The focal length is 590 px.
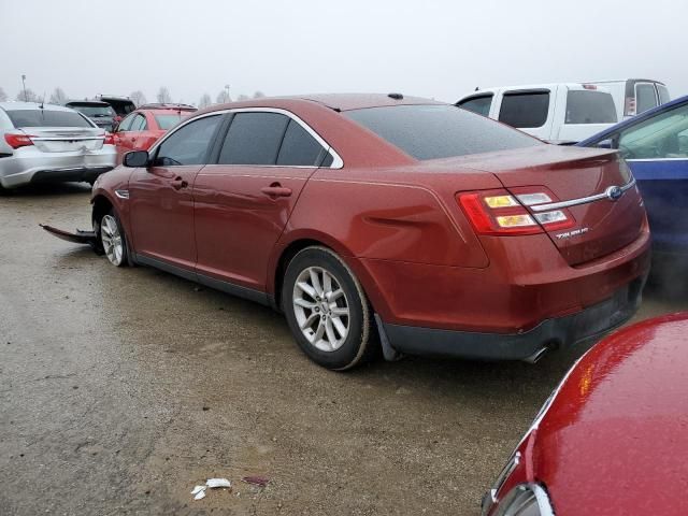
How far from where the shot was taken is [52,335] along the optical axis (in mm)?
3854

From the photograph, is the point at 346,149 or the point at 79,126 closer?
the point at 346,149

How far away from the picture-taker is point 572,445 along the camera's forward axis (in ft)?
4.26

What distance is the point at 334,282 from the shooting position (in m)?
3.12

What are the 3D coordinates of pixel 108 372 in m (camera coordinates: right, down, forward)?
(-1.32, 0.64, 3.30)

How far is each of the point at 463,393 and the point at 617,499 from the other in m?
1.92

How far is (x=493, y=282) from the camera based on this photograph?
2.47m

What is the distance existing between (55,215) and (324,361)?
6616 mm

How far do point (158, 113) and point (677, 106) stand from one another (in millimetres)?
8922

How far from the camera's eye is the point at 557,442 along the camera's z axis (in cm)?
135

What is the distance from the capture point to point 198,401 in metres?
2.96

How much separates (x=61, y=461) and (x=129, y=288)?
2.57 m

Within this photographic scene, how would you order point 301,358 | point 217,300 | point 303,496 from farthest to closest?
point 217,300 → point 301,358 → point 303,496

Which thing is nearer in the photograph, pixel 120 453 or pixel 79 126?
pixel 120 453

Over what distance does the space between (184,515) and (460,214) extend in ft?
5.22

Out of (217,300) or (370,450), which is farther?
(217,300)

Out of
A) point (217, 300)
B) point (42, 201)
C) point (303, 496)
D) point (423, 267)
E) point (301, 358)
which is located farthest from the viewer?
point (42, 201)

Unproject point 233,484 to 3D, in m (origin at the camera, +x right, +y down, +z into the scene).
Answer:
(-0.43, 0.88, 2.31)

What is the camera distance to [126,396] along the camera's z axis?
302 cm

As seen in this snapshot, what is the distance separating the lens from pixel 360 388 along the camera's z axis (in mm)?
3062

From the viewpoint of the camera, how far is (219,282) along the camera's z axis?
3902 mm

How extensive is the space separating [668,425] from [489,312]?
1273 millimetres

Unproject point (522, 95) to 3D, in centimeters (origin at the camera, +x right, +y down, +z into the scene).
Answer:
(252, -230, 835)
